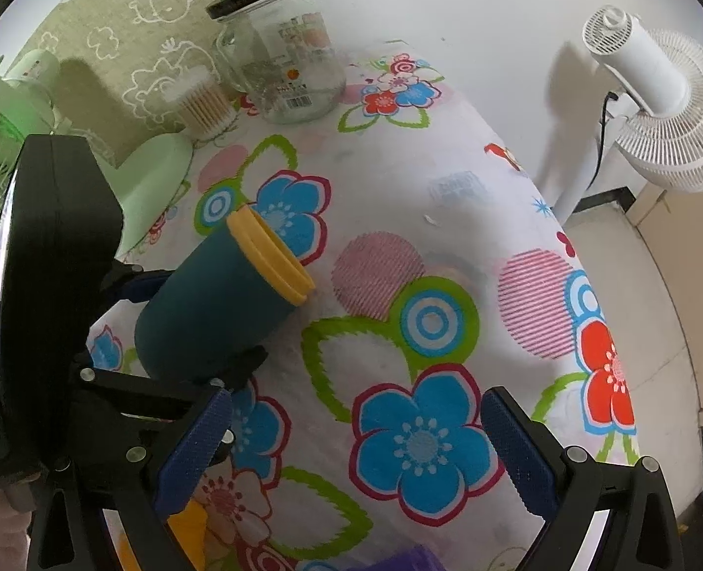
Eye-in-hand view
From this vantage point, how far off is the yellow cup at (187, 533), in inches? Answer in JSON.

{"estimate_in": 4.6}

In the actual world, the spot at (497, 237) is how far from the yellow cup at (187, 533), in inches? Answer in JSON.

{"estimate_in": 10.4}

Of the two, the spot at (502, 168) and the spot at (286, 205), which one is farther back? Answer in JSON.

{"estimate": "spot at (286, 205)"}

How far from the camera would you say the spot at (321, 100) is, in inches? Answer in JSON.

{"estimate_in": 8.7}

